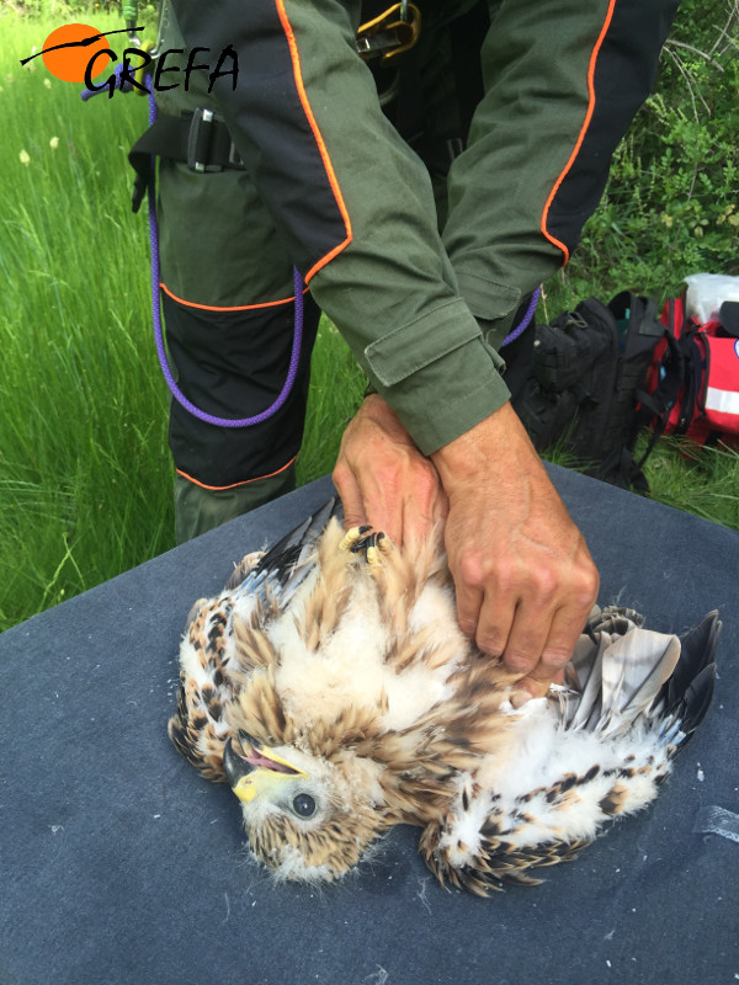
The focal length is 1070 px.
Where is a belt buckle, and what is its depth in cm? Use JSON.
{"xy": [201, 142], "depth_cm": 122.4}
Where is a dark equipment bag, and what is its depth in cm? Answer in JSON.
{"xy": [590, 384], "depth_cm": 187.6}
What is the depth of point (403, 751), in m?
0.988
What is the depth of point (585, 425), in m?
1.908
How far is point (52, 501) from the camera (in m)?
1.529
